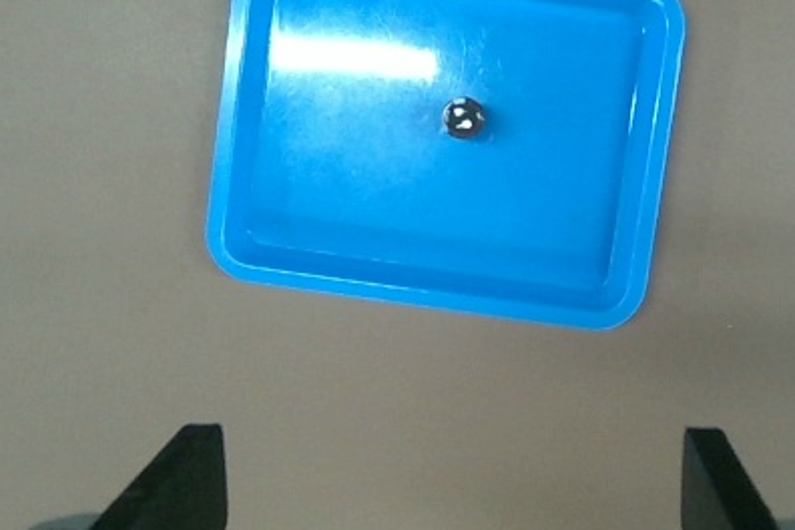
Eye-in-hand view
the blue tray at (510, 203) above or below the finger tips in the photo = above
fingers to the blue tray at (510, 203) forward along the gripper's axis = 0.446 m
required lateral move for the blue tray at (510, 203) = right
